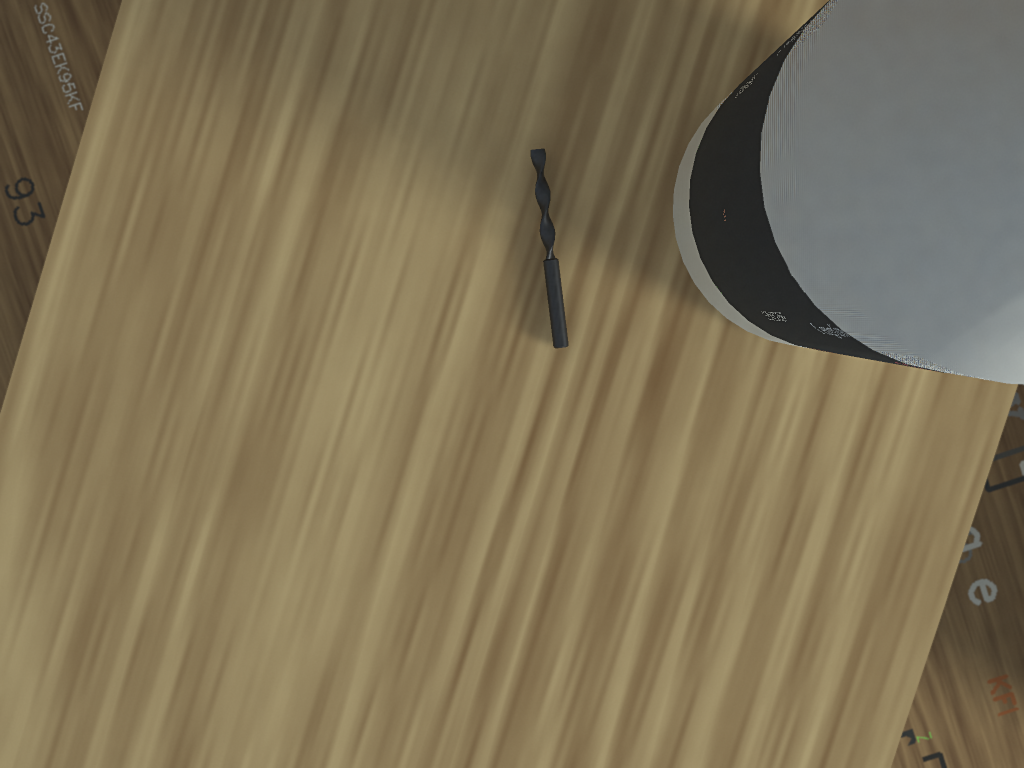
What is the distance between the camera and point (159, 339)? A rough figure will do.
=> About 43 centimetres
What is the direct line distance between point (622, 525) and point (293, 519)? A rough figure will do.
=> About 9 centimetres
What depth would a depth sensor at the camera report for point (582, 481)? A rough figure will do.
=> About 43 centimetres
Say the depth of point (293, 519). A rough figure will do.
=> About 43 centimetres
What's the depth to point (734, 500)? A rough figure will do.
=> About 43 centimetres
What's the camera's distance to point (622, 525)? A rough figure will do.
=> About 43 centimetres
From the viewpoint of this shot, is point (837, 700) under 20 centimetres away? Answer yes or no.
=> No
